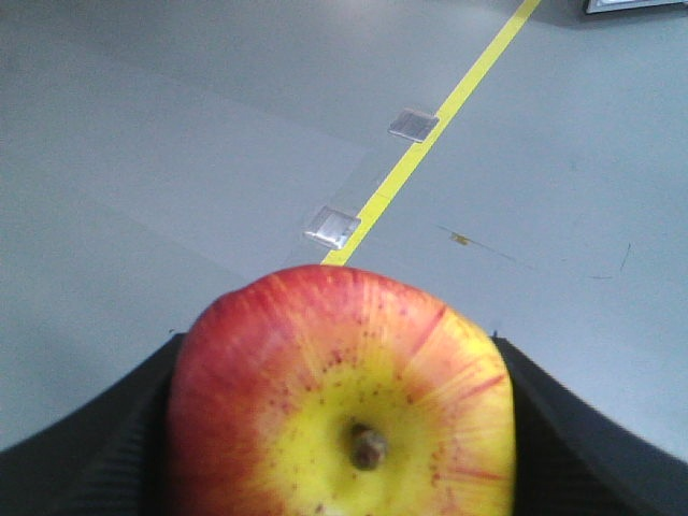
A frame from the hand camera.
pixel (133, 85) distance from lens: 1.93 m
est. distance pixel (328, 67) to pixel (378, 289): 1.87 m
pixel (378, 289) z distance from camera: 0.10 m
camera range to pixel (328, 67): 1.86 m
